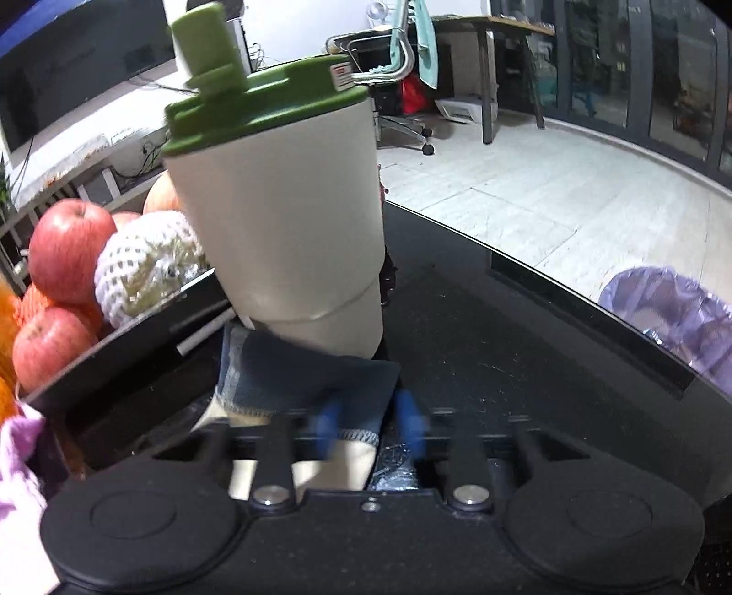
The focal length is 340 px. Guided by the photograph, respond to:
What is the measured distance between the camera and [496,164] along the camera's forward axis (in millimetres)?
1382

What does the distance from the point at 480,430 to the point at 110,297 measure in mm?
210

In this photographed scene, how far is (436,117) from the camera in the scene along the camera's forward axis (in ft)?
6.807

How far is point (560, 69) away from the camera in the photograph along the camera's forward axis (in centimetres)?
163.4

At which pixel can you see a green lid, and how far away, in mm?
(278, 98), 72 mm

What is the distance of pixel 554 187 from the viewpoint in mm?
1174

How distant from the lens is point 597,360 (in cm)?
15.2

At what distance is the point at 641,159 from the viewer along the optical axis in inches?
55.85

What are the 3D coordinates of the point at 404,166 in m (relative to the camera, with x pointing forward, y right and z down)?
(1.456, 0.141, -0.691)

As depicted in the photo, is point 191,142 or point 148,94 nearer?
point 191,142

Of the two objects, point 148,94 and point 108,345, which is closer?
point 108,345

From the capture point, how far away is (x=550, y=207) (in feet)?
3.483

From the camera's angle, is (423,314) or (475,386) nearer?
(475,386)

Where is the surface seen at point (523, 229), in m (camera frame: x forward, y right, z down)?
(0.974, 0.471, -0.275)

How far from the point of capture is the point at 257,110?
0.072m

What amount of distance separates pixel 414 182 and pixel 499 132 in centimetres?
98.5

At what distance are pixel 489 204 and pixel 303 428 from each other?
118.5 cm

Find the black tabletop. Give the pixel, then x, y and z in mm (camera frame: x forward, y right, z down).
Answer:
(503, 330), at (178, 71, 7)

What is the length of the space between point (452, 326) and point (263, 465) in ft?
0.459
